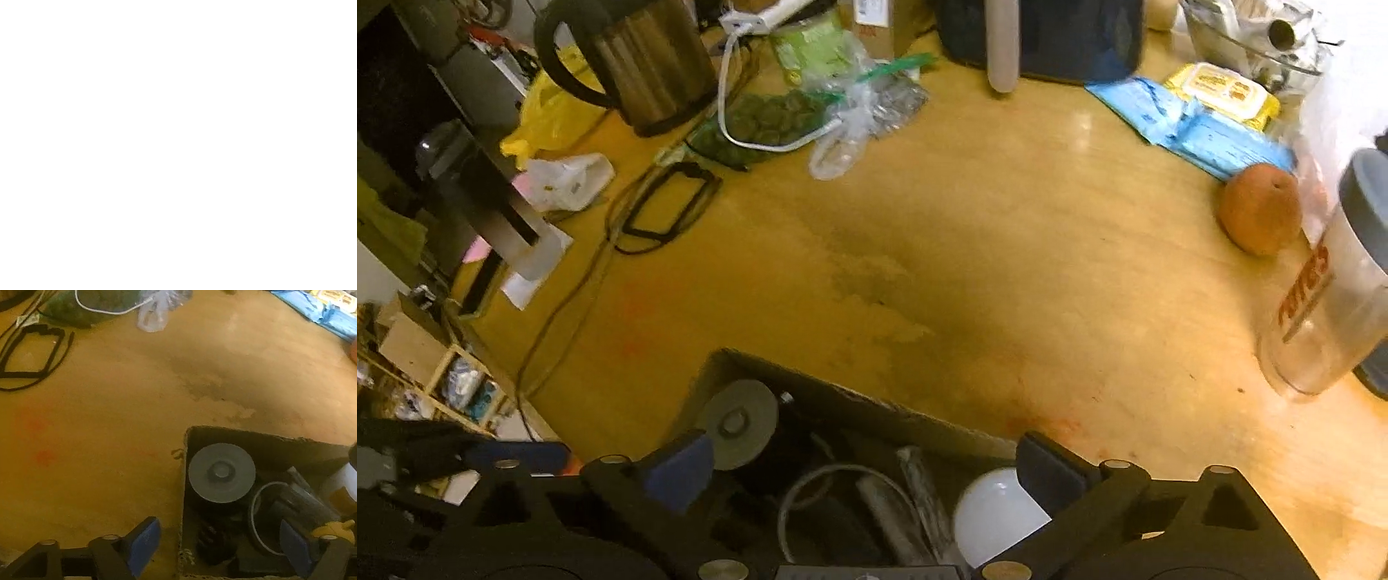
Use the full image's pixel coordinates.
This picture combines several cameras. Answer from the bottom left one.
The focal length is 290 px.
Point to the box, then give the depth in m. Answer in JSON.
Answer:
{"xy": [300, 442], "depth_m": 0.260}

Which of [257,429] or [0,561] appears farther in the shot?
[257,429]

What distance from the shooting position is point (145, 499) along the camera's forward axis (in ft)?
0.949

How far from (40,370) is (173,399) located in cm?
19.5

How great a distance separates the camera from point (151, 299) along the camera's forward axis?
44.7 centimetres

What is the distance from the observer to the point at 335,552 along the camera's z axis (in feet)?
0.260

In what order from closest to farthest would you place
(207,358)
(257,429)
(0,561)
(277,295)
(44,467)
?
(0,561) → (44,467) → (257,429) → (207,358) → (277,295)

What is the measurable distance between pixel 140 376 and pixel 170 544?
22.1 centimetres

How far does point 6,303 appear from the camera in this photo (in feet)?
1.447

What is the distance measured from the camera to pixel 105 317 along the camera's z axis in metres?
0.426

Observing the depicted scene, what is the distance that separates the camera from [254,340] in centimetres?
45.0

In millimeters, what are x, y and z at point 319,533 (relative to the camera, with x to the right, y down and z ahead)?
(123, 87, 219)

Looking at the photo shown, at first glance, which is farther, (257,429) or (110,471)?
(257,429)

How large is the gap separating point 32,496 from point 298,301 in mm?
597

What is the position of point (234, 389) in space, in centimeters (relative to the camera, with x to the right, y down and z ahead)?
(7.6, -6.4, 38.3)

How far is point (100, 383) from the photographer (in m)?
0.365

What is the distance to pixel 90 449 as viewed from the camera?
0.314m

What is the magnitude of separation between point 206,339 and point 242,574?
1.131ft
